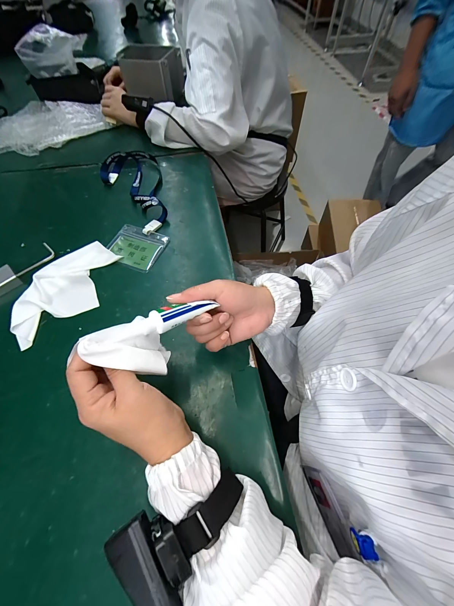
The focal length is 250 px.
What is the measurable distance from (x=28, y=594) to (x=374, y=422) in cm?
35.5

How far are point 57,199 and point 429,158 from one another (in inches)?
52.73

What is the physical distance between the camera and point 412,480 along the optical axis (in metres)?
0.160

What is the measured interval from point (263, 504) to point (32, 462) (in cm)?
26.4

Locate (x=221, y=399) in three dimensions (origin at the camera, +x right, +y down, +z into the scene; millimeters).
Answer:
(-7, 123, 312)

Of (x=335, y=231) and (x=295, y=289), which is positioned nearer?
(x=295, y=289)

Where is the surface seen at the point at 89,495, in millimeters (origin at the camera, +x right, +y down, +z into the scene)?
(-150, 210, 269)

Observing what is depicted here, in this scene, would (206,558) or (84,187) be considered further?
(84,187)

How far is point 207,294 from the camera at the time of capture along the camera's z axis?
272 mm

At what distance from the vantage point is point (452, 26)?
0.686 metres

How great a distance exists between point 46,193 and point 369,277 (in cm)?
62.5

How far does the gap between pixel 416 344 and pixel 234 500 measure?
0.645 ft

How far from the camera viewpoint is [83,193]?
52.1 centimetres

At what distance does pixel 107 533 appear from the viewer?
0.824ft

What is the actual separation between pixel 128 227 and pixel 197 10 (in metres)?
0.464

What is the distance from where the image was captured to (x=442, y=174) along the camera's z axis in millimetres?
207

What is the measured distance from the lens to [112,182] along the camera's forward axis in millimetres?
531

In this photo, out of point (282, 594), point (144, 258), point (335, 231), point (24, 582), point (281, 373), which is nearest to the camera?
point (282, 594)

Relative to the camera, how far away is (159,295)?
0.392 meters

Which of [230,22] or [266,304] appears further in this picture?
[230,22]

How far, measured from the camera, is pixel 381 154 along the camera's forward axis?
1.062 metres

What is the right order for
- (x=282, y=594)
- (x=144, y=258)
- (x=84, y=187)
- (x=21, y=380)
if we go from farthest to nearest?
(x=84, y=187)
(x=144, y=258)
(x=21, y=380)
(x=282, y=594)

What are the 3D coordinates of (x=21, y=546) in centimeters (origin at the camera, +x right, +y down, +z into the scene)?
(-20.9, 24.7, 25.0)
